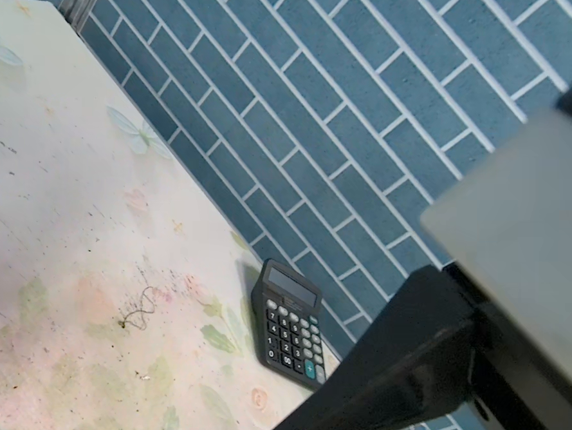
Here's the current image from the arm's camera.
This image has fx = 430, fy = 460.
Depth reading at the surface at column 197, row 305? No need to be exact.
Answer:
20 inches
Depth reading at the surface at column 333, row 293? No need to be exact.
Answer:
29 inches
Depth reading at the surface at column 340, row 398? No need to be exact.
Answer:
5 inches
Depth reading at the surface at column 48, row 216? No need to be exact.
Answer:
15 inches
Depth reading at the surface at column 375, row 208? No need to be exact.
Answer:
28 inches
